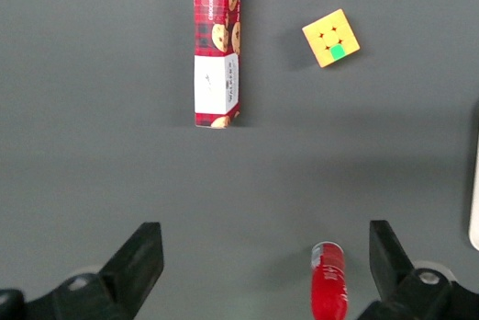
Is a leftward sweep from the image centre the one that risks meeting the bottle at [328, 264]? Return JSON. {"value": "no"}
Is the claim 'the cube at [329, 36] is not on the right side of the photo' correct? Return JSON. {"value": "no"}
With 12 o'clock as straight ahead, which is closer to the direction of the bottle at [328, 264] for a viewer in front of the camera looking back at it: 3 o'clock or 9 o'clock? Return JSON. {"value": "9 o'clock"}
